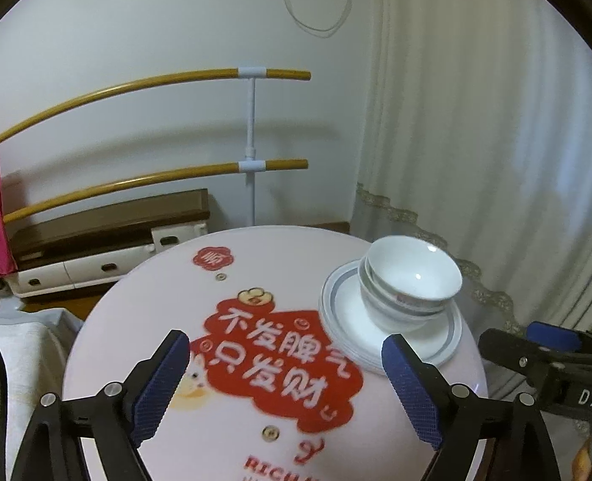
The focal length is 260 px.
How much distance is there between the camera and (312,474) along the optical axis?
0.580 ft

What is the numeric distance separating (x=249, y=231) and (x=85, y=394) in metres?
0.43

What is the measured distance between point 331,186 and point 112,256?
4.629 ft

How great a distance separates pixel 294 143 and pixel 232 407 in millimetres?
1485

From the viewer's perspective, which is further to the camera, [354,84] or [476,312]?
[354,84]

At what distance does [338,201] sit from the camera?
1825 millimetres

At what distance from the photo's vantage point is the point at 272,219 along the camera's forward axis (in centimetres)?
174.3

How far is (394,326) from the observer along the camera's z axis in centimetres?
26.9

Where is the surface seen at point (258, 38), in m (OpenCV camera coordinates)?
(-0.184, -1.094, 1.090)

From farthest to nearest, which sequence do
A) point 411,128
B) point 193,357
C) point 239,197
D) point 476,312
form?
1. point 239,197
2. point 411,128
3. point 476,312
4. point 193,357

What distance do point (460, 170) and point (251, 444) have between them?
109.0 centimetres

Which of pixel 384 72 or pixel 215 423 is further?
pixel 384 72

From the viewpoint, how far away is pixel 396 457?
188 mm

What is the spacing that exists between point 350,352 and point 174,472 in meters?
0.24

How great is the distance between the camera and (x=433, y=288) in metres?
0.28

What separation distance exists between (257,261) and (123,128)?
125.5 cm

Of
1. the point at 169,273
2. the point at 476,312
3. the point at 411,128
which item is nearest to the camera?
the point at 169,273

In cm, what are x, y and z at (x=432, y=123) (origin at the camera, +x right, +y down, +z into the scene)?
(60.1, -52.2, 95.6)

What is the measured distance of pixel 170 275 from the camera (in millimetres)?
406

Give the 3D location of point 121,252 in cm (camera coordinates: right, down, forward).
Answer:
(-87.1, 4.2, 110.0)

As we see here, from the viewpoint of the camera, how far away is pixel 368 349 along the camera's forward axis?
0.29 meters

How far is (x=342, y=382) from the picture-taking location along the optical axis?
0.27 metres

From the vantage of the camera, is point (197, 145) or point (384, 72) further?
point (197, 145)
